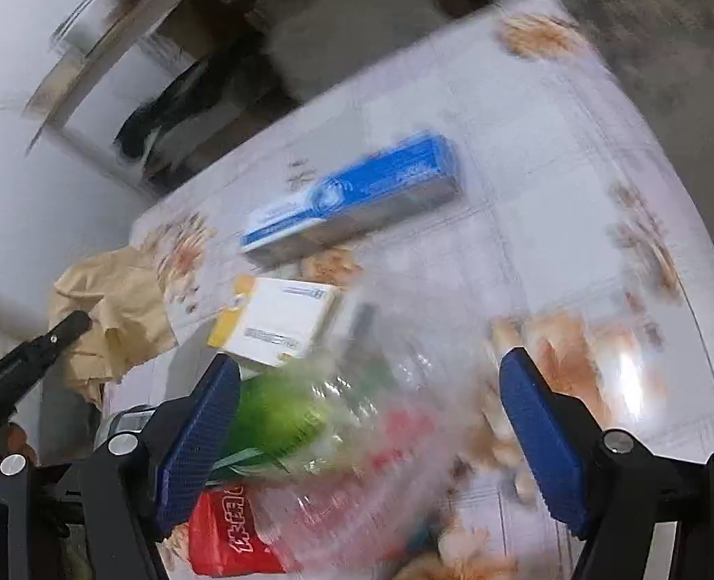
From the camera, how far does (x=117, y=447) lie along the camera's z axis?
7.7 cm

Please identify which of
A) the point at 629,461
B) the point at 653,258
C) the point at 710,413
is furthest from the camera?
the point at 653,258

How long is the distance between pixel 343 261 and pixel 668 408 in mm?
270

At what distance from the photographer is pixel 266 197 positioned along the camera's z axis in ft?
1.541

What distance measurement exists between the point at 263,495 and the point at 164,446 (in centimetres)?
15.9

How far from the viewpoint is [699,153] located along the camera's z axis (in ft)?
2.046

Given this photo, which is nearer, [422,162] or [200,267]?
[422,162]

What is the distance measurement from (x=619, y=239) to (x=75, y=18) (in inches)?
49.92

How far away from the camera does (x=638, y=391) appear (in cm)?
18.9

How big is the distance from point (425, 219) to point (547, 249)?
0.105 metres

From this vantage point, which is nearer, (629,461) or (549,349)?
(629,461)

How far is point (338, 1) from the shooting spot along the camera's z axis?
1017 mm

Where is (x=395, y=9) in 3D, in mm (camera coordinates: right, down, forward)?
(112, -829, 1058)

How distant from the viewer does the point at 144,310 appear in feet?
1.028

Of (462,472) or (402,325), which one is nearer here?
(462,472)

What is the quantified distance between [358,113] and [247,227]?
178 millimetres

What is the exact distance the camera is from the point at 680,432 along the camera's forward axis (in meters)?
0.166

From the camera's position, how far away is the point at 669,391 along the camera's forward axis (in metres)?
0.178

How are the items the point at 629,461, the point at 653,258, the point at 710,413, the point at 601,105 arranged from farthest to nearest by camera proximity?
1. the point at 601,105
2. the point at 653,258
3. the point at 710,413
4. the point at 629,461

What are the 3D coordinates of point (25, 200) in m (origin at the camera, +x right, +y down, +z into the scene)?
(-1.284, -0.310, 1.239)

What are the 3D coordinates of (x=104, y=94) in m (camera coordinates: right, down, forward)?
(-0.930, -0.686, 1.222)

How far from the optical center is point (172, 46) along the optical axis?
139.3cm

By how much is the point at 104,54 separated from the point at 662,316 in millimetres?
982
